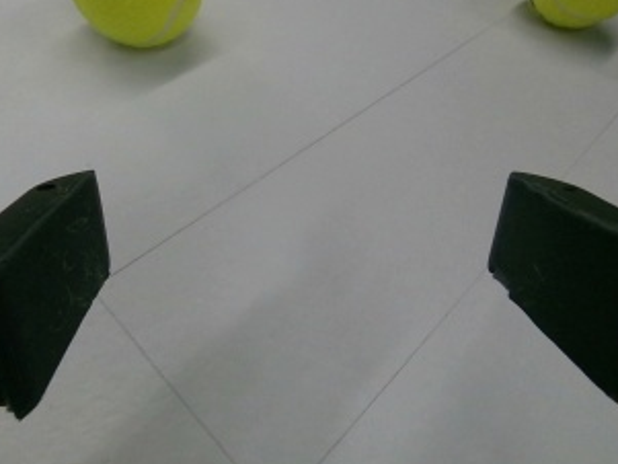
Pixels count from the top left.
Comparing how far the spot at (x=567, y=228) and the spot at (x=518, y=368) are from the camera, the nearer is the spot at (x=567, y=228).
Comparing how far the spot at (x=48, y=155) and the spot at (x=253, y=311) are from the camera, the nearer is the spot at (x=253, y=311).
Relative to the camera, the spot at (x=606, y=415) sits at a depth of 159 millimeters.
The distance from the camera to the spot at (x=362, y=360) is 154 millimeters.
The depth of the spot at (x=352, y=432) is 140 millimeters.
